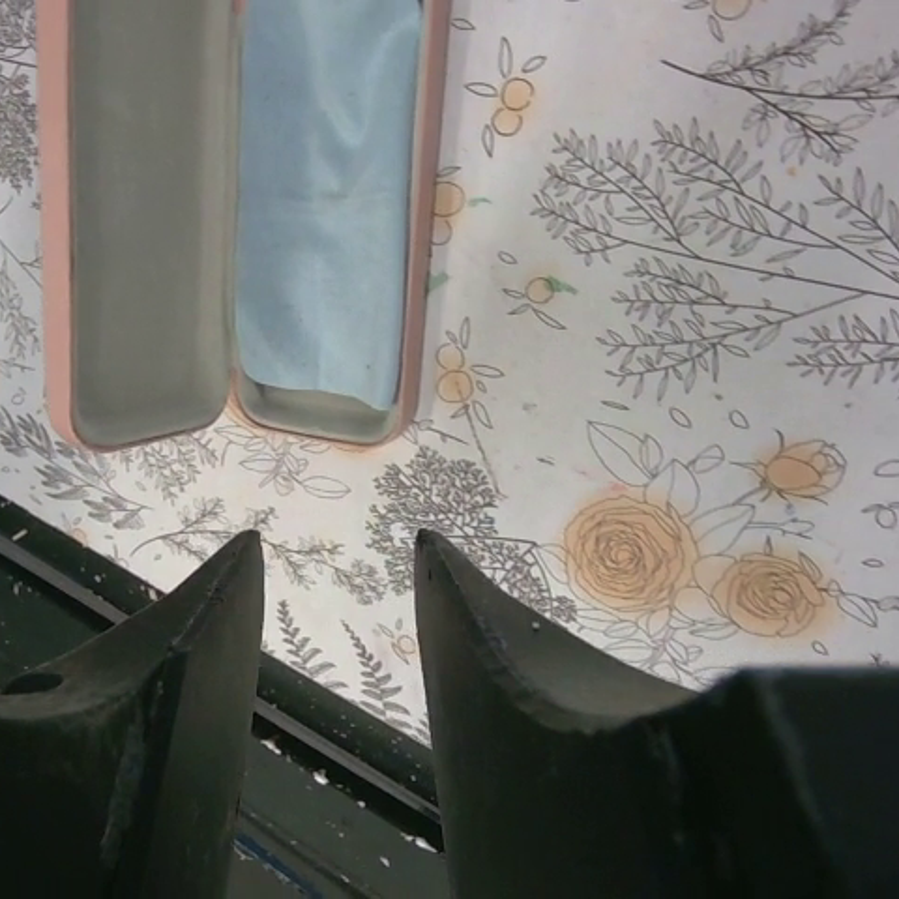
Prompt: Give the along-axis distance from the fingertip plane to the pale blue cloth @ [326, 186]. Answer in centimetres. No need to be exact. Reply in plain English.
Response: Roughly 15 cm.

